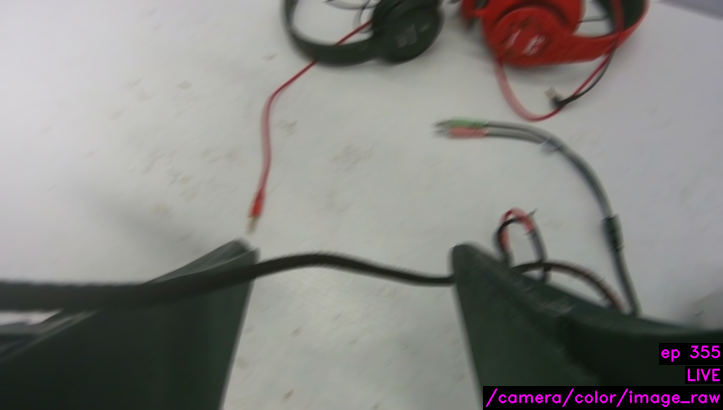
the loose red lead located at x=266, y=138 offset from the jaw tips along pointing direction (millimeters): 192
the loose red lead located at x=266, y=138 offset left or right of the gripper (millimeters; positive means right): -84
